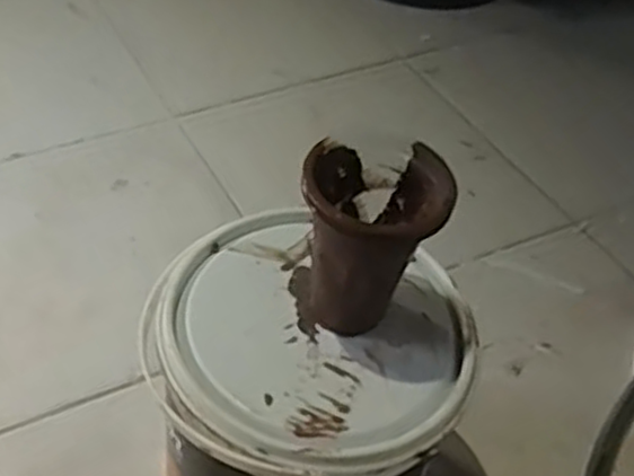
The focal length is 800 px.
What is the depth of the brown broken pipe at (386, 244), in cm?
42.7
